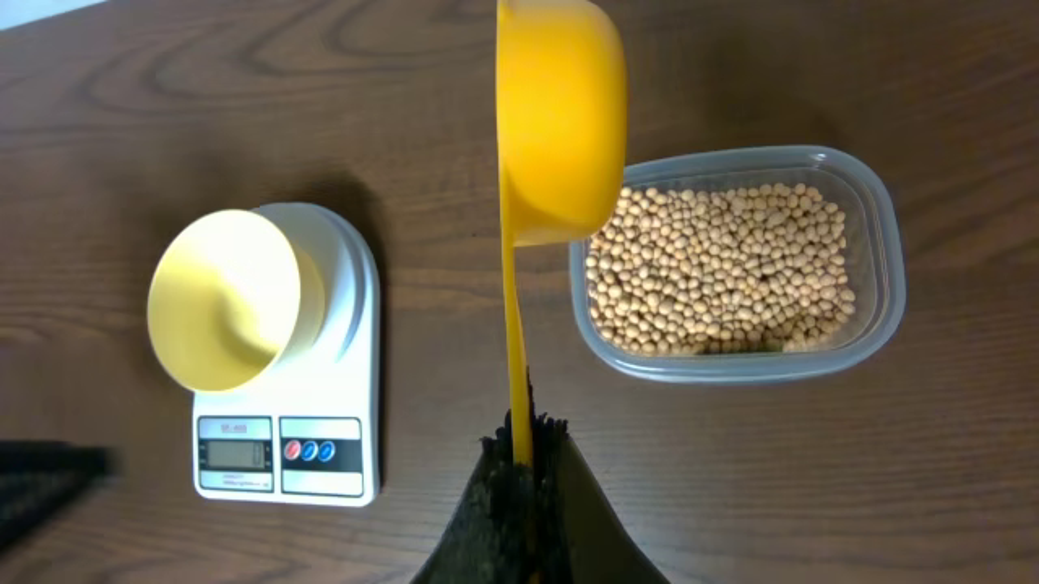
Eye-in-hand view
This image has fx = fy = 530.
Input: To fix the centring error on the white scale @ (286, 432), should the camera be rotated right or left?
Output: Left
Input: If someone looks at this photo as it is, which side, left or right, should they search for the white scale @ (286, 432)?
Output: Left
